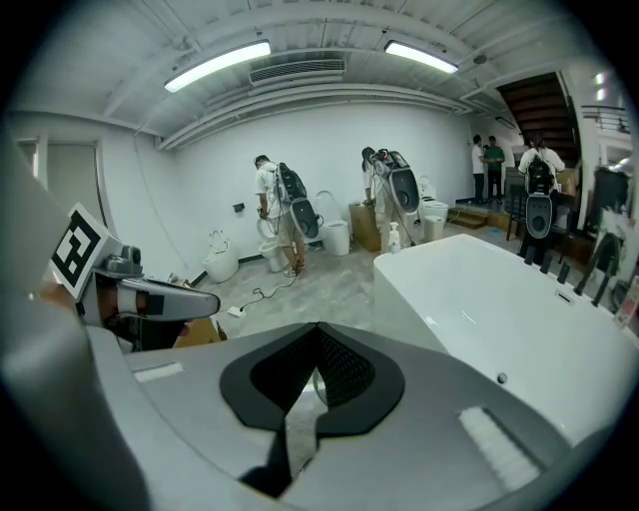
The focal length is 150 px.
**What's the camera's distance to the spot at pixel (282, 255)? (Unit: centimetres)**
Around 204.8cm.

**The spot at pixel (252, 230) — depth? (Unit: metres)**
Around 2.504m.

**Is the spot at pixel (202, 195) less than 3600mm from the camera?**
Yes.

